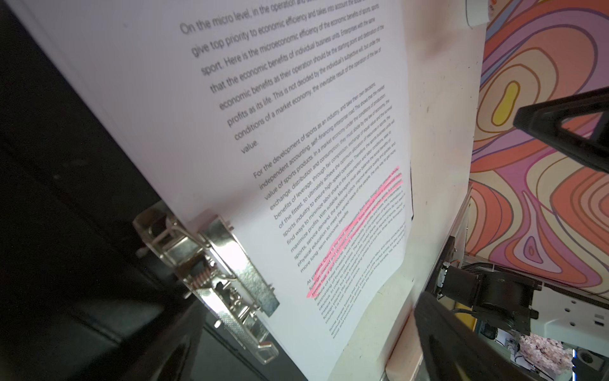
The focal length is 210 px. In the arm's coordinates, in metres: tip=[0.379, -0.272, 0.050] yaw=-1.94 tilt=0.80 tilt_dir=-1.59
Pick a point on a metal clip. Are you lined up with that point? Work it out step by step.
Metal clip: at (206, 257)
Where the gripper would land if it went straight down: (260, 275)
Error right in the picture ≈ -0.028 m
Error up in the picture ≈ 0.021 m
Picture right, in the arm's axes = (cos(yaw), sin(yaw)) = (cos(-1.94), sin(-1.94)) = (-0.361, -0.933)
Picture up, in the arm's axes = (-sin(yaw), cos(yaw)) = (0.933, -0.361)
Move = error right × picture right + error up × picture up = -0.028 × (-0.361, -0.933) + 0.021 × (0.933, -0.361) = (0.030, 0.019) m
New position = tip + move = (0.379, -0.272) + (0.030, 0.019) = (0.409, -0.253) m
Distance to move = √(0.030² + 0.019²) = 0.036 m
Lined up (within 0.02 m)? 0.036 ≥ 0.02, so no
